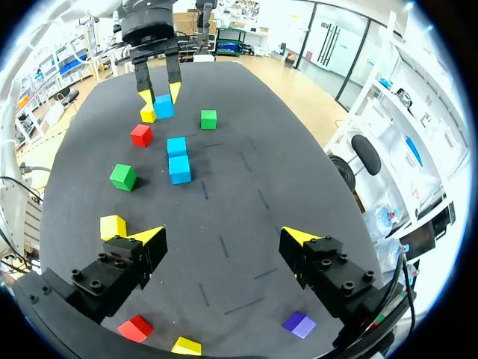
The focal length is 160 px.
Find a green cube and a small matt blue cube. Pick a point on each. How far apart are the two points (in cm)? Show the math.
Green cube: pixel (123, 175), depth: about 19.8 cm
Small matt blue cube: pixel (180, 171), depth: about 21.6 cm
Gap across the image: about 8.8 cm
Depth gap = 21.6 - 19.8 = 1.8 cm
Straight-line distance = sqrt(gap across the image^2 + depth gap^2) = sqrt(8.8^2 + 1.8^2) = 9.0 cm
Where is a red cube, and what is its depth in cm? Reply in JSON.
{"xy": [142, 134], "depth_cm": 24.7}
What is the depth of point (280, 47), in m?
3.267
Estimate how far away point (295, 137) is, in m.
0.340
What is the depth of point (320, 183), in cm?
27.5
